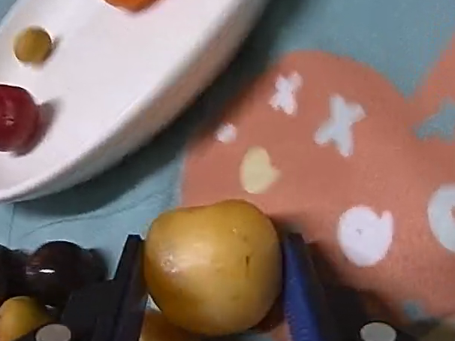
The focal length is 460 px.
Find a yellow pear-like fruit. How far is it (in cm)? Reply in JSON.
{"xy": [213, 263], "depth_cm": 11.1}
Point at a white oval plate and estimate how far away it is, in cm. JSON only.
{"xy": [121, 73], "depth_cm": 24.6}
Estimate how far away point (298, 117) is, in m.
0.16
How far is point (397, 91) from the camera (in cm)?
14.1
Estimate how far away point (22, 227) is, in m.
0.22
